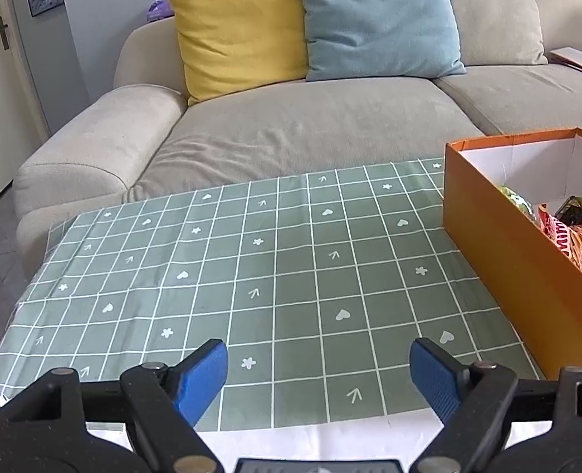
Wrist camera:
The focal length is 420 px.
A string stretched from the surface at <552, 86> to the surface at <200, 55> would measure 39.4 inches.
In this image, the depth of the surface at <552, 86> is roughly 35.0 inches.
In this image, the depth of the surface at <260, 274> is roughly 19.4 inches.
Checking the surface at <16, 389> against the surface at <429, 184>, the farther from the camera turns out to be the surface at <429, 184>.
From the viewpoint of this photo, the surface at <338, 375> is 14.2 inches away.
